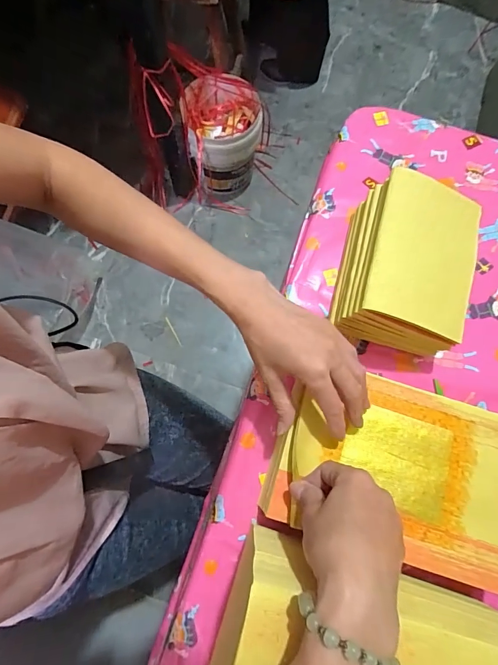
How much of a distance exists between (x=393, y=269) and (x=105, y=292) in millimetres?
1067

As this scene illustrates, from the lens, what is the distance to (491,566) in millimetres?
337

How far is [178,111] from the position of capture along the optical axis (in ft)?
3.639

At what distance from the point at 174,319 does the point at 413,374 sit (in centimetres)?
91.5

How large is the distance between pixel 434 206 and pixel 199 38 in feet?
4.257

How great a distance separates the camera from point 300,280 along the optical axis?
452 mm

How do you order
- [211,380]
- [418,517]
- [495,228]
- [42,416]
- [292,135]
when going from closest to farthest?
[42,416] → [418,517] → [495,228] → [211,380] → [292,135]

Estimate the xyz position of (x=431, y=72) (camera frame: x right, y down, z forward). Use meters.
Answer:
(0.702, -0.997, 1.421)

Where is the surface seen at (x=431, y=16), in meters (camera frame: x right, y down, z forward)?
(0.727, -1.255, 1.470)

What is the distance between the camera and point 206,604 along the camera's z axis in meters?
0.362

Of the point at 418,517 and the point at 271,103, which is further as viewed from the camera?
the point at 271,103

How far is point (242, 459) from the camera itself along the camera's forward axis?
0.401 meters

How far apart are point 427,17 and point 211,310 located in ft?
4.820

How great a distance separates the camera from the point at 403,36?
1.480 m

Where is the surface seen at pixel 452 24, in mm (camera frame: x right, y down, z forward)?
(806, -1219, 1463)

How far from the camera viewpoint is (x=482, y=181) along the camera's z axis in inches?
19.44

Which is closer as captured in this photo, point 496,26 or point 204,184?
point 204,184

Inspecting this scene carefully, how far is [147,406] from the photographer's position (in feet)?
1.875

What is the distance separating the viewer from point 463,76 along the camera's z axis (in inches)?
57.53

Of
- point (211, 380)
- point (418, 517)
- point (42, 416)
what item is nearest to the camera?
point (42, 416)

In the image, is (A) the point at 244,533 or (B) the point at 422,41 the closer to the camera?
(A) the point at 244,533

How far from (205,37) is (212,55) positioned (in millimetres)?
55

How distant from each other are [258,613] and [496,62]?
200.9 cm
